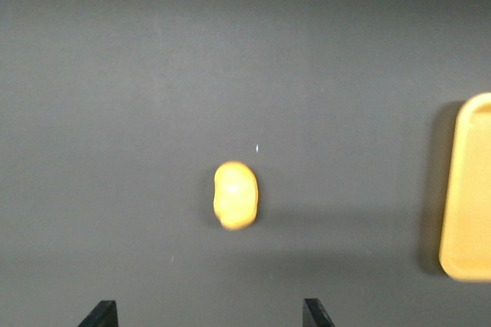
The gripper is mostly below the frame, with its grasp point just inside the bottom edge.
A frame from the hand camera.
Operator: Ignoring left-right and up-down, how far ahead of the fingers along the tool axis is the lumpy yellow potato at (x=234, y=204), in mm? Leave out the unit.
Robot: 277
Operator: If the end effector should aim straight at the lumpy yellow potato at (x=234, y=204), what in-plane move is needed, in mm?
Robot: 15 to the right; 32 up
